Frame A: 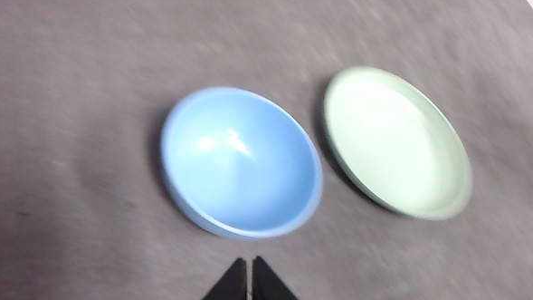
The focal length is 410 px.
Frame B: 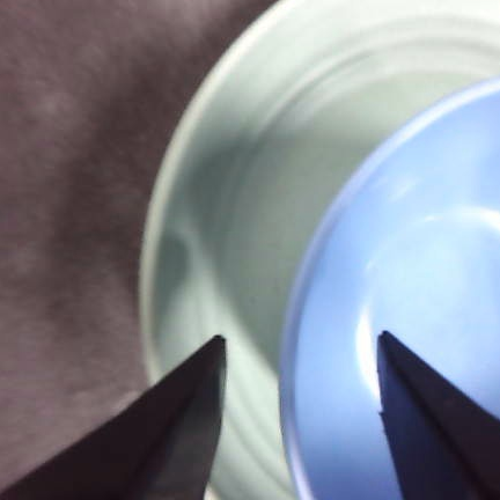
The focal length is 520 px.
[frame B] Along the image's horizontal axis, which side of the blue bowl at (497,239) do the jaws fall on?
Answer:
left
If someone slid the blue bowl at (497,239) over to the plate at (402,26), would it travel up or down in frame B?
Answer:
up
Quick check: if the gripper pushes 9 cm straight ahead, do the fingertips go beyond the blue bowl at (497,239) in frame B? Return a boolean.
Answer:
true
